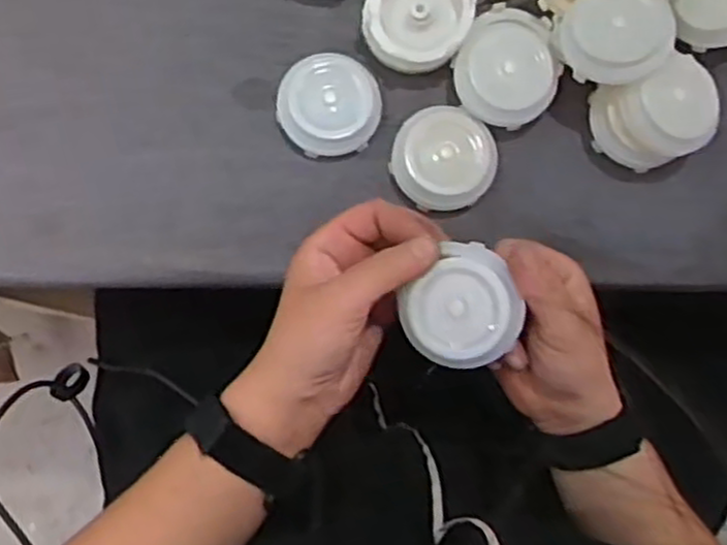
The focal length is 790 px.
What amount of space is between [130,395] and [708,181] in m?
0.41

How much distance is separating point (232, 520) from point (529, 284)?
0.18m

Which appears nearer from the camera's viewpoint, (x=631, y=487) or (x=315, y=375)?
(x=315, y=375)

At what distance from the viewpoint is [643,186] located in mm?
478

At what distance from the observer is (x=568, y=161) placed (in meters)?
0.47

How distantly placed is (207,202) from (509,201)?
0.588 ft

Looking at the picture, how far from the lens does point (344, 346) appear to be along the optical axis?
368mm

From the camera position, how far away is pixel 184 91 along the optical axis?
0.45 m

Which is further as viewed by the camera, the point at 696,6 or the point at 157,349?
the point at 157,349

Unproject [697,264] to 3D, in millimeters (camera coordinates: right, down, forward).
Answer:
(202, -5, 482)

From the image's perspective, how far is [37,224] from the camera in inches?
17.30

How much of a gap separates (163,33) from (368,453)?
0.920ft

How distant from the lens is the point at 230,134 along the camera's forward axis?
1.498 ft

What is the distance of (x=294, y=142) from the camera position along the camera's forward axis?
45.4cm

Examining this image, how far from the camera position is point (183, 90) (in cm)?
45.4

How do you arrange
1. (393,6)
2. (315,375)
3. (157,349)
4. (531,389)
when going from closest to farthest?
(315,375) < (531,389) < (393,6) < (157,349)

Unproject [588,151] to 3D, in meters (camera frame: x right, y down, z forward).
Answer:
(0.133, -0.072, 0.472)

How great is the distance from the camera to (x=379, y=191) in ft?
1.51

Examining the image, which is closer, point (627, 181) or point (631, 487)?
point (631, 487)

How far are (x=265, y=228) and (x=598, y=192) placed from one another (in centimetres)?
20.0

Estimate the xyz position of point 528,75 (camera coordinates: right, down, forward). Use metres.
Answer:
(0.094, -0.112, 0.452)

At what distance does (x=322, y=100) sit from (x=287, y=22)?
0.211 ft

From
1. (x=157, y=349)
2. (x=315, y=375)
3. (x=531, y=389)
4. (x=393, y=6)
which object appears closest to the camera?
(x=315, y=375)
